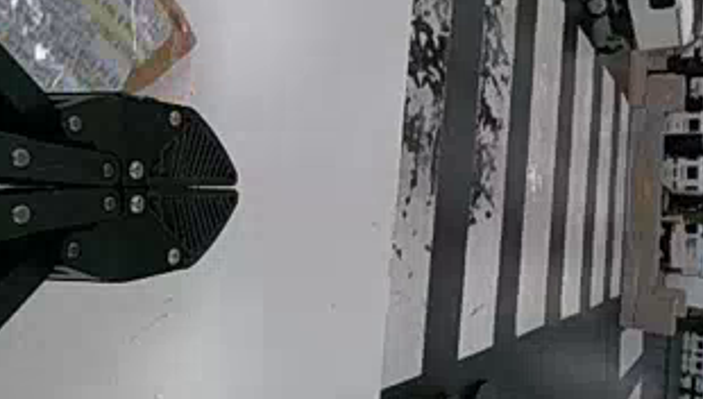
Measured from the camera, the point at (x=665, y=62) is 6.01 m away.
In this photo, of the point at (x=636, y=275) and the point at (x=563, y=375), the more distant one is the point at (x=636, y=275).
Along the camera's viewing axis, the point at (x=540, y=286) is 3.12 m out.
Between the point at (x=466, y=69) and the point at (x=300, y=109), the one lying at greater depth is the point at (x=466, y=69).
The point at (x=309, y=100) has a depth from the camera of 0.36 m.
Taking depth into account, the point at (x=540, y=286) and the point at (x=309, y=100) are 3.10 m apart.
